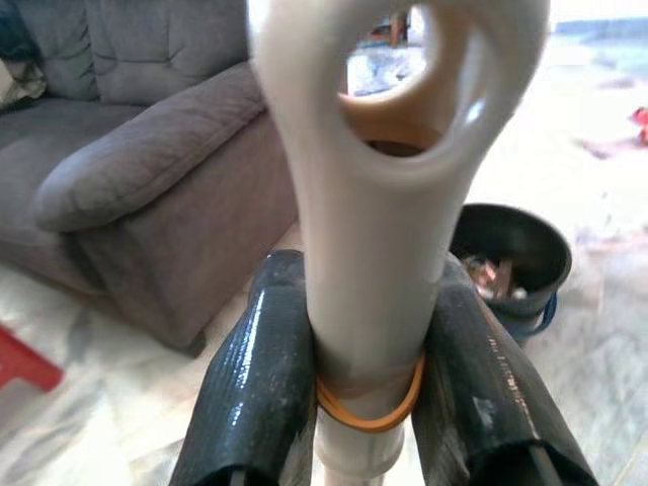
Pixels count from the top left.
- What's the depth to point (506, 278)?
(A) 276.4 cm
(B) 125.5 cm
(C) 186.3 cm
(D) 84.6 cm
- (D)
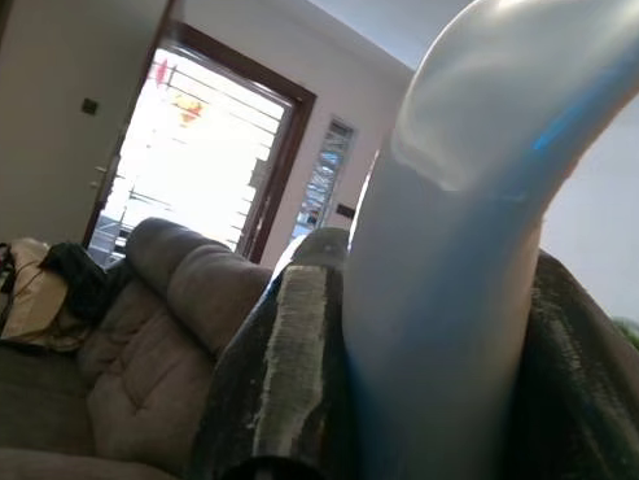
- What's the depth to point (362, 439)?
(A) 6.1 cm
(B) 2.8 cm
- (A)
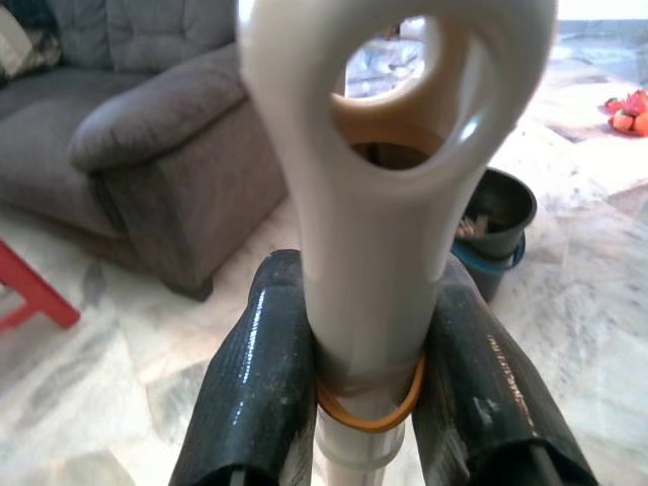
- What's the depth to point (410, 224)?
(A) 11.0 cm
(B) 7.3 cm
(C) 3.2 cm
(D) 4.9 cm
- (B)
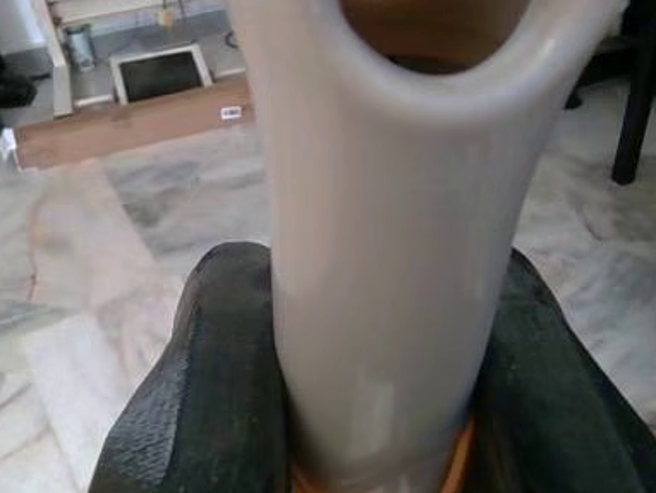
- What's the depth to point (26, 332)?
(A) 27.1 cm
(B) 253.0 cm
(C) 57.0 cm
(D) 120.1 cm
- (D)
